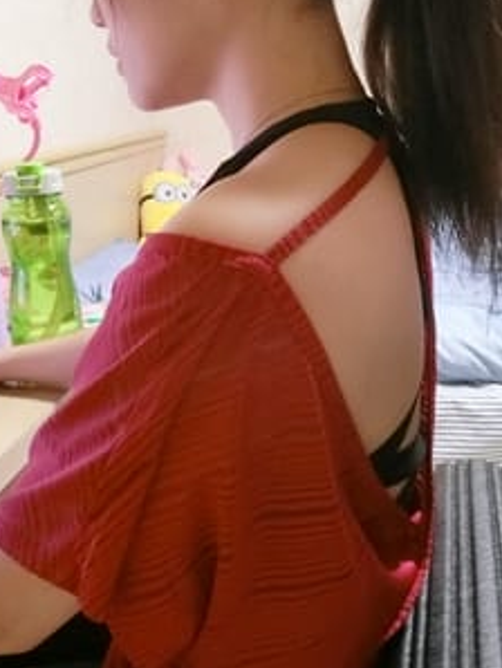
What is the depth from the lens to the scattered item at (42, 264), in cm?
87.8
